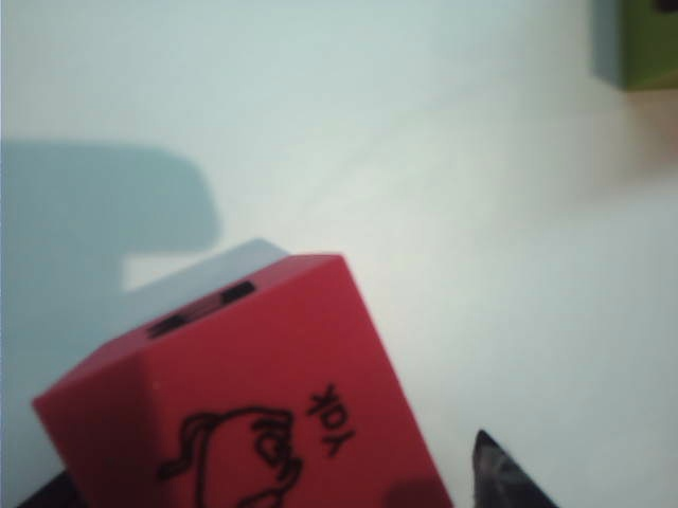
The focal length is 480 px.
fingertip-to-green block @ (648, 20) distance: 0.14 m
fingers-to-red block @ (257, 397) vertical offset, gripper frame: Up 0.02 m
